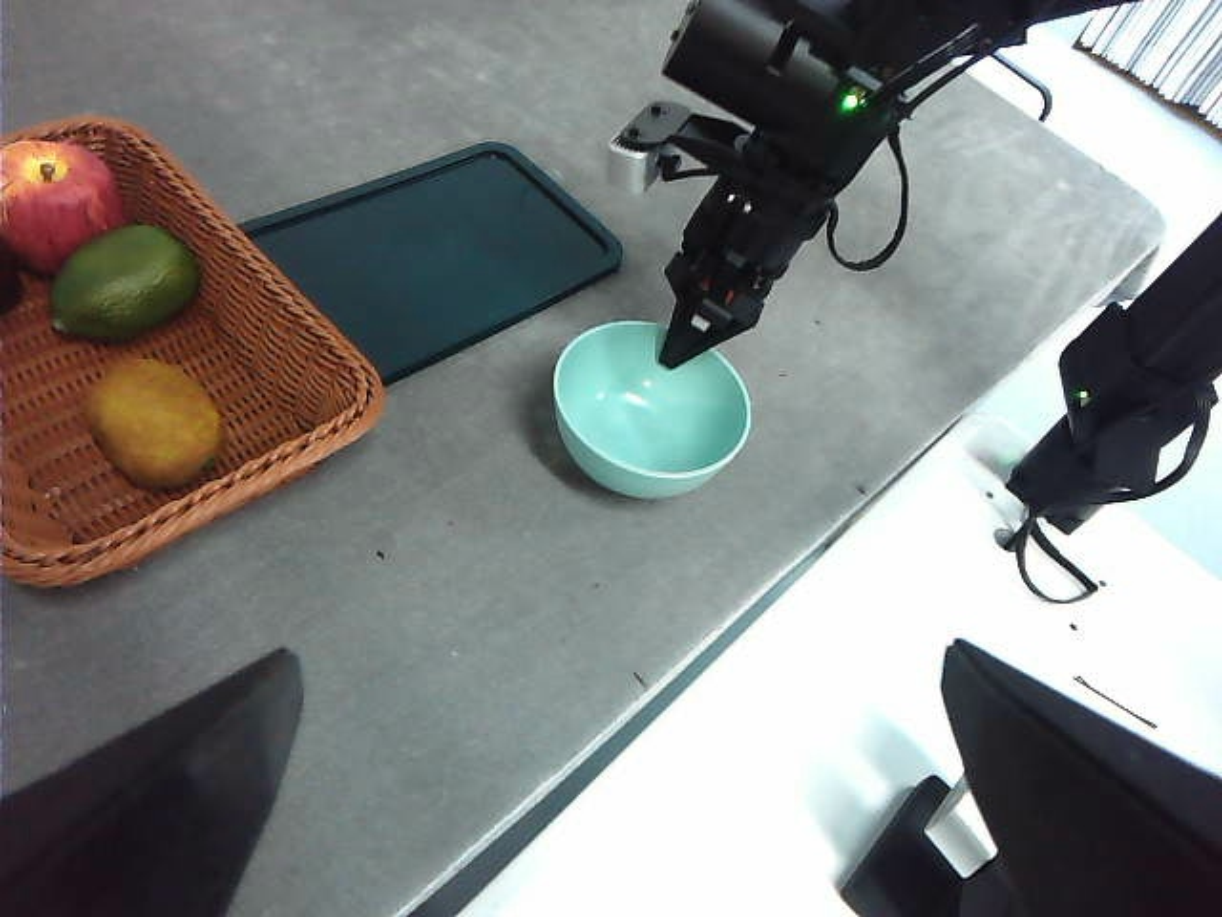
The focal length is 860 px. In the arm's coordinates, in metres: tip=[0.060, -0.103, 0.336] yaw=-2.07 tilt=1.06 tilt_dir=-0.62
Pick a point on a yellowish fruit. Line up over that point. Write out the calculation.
Yellowish fruit: pixel (155, 421)
Where the gripper would land: below the picture
Error right in the picture ≈ -0.188 m
Error up in the picture ≈ 0.236 m
Picture right, in the arm's axes = (cos(yaw), sin(yaw)) = (cos(-2.07), sin(-2.07)) = (-0.479, -0.878)
Picture up, in the arm's axes = (-sin(yaw), cos(yaw)) = (0.878, -0.479)
Move = error right × picture right + error up × picture up = -0.188 × (-0.479, -0.878) + 0.236 × (0.878, -0.479) = (0.297, 0.052) m
New position = tip + move = (0.060, -0.103) + (0.297, 0.052) = (0.357, -0.051) m
Distance to move = √(0.297² + 0.052²) = 0.302 m
Lined up before moving (within 0.02 m)? 0.302 ≥ 0.02, so no
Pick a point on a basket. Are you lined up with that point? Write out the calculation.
Basket: pixel (287, 325)
Where the gripper would land: below the picture
Error right in the picture ≈ -0.142 m
Error up in the picture ≈ 0.313 m
Picture right, in the arm's axes = (cos(yaw), sin(yaw)) = (cos(-2.07), sin(-2.07)) = (-0.479, -0.878)
Picture up, in the arm's axes = (-sin(yaw), cos(yaw)) = (0.878, -0.479)
Move = error right × picture right + error up × picture up = -0.142 × (-0.479, -0.878) + 0.313 × (0.878, -0.479) = (0.343, -0.025) m
New position = tip + move = (0.060, -0.103) + (0.343, -0.025) = (0.403, -0.128) m
Distance to move = √(0.343² + (-0.025)²) = 0.344 m
Lined up (within 0.02 m)? 0.344 ≥ 0.02, so no
